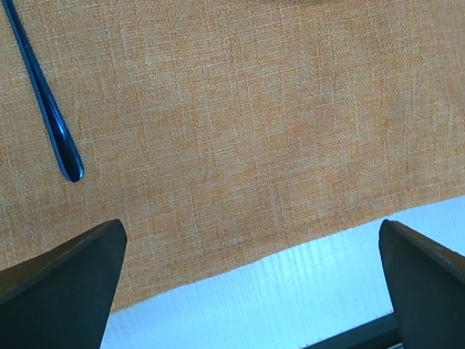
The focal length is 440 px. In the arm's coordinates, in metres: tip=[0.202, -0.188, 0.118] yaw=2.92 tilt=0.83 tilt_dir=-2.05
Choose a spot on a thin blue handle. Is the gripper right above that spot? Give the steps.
Thin blue handle: pixel (66, 153)
Going straight down, the gripper lands at: (206, 193)
Error right in the image ≈ -0.073 m
Error up in the image ≈ 0.024 m
Image right, in the arm's axes = (cos(yaw), sin(yaw)) = (cos(2.92), sin(2.92)) = (-0.976, 0.220)
Image up, in the arm's axes = (-sin(yaw), cos(yaw)) = (-0.220, -0.976)
Move = error right × image right + error up × image up = -0.073 × (-0.976, 0.220) + 0.024 × (-0.220, -0.976) = (0.066, -0.039) m
New position = tip + move = (0.202, -0.188) + (0.066, -0.039) = (0.268, -0.227) m
Length of the move = √(0.066² + (-0.039)²) = 0.077 m
Lined up (within 0.02 m)? 0.077 ≥ 0.02, so no
